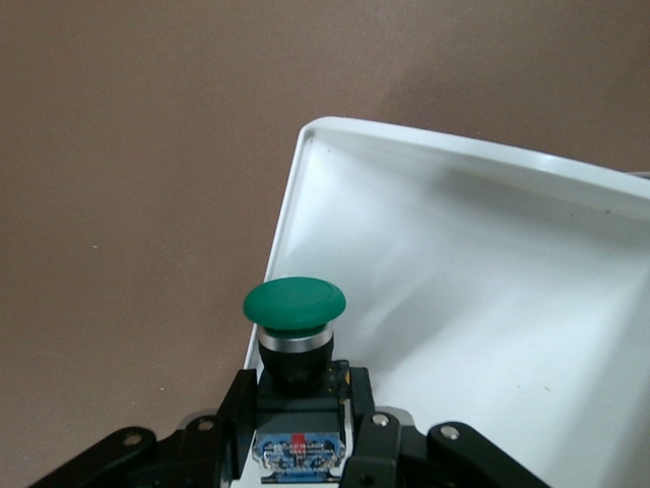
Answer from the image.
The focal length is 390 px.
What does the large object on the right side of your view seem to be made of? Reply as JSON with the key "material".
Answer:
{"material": "plastic"}
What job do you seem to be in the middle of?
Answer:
Moving a push button
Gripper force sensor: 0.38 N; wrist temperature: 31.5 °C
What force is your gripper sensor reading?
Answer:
My gripper force sensor reads 0.38 N.
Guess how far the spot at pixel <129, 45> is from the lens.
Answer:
23.4 cm
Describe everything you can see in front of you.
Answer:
A push button with a green mushroom-shaped cap, a silver ring and a black body is between black gripper fingers at the bottom of the view. Behind it, on the right, is a shallow white tray that looks empty apart from a few small specks. The surface around it is plain brown.
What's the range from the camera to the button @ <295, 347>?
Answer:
13.7 cm
